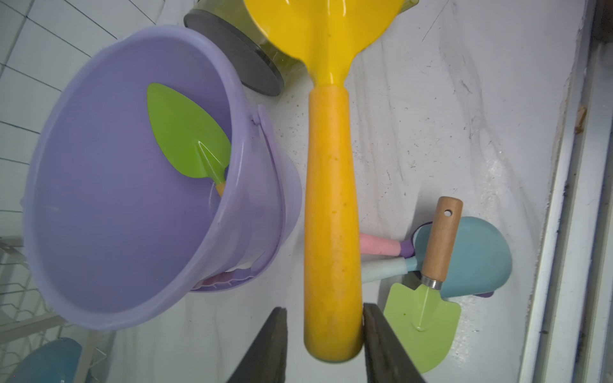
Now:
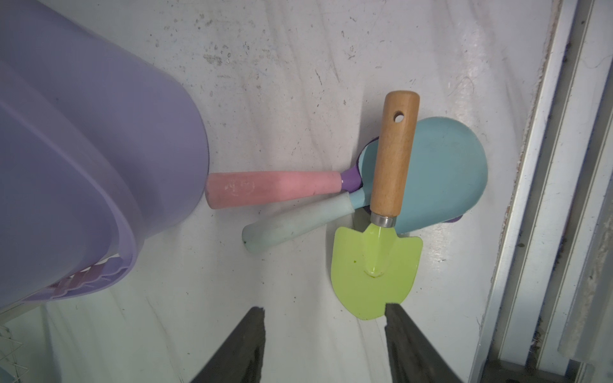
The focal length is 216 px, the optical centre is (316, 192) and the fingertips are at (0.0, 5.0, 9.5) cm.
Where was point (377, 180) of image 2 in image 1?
[430, 252]
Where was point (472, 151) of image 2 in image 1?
[500, 245]
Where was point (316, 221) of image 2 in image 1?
[378, 274]
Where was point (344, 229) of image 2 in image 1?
[399, 285]
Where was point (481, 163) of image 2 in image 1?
[507, 256]
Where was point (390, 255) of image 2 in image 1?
[434, 314]
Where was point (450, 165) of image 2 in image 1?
[483, 252]
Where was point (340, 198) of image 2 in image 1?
[397, 260]
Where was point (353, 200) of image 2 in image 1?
[408, 264]
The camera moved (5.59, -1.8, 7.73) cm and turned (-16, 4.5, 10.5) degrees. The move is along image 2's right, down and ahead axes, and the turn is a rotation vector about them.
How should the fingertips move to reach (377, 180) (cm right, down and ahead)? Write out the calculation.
In image 1: (430, 252)
Lens distortion: small
Corrected for the turn = (430, 252) rotated by (16, -4.5, -10.5) degrees = (410, 171)
Parallax in x = 410 - 377 = 33 px
Pixels from centre = 410 - 316 = 94 px
Depth = (focal length × move right - pixels from centre × move ahead) / parallax = (216 × 5.59 - 94 × 7.73) / 33 = (1207.44 - 726.62) / 33 = 480.82 / 33 = 14.6 cm
Right of the camera = (x - centre x) × depth / focal length = (377 - 316) × 14.6 / 216 = 4.1 cm
Down from the camera = (y - centre y) × depth / focal length = (180 - 192) × 14.6 / 216 = -0.8 cm
From the fingertips = (right, down, depth) - fingertips = (4.1, -0.8, 14.6) - (0.0, 5.0, 9.5) = (4.1, -5.8, 5.1) cm
Between the fingers? no
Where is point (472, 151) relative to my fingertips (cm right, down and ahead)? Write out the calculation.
In image 1: (500, 245)
Lens distortion: small
Corrected for the turn = (500, 245) rotated by (16, -4.5, -10.5) degrees = (472, 152)
Parallax in y = 152 - 151 = 1 px, too small to triangulate
Estimated depth ≈ 14.9 cm
Right of the camera = (x - centre x) × depth / focal length = (472 - 316) × 14.9 / 216 = 10.8 cm
Down from the camera = (y - centre y) × depth / focal length = (151 - 192) × 14.9 / 216 = -2.8 cm
From the fingertips = (right, down, depth) - fingertips = (10.8, -2.8, 14.9) - (0.0, 5.0, 9.5) = (10.8, -7.8, 5.4) cm
Between the fingers? no
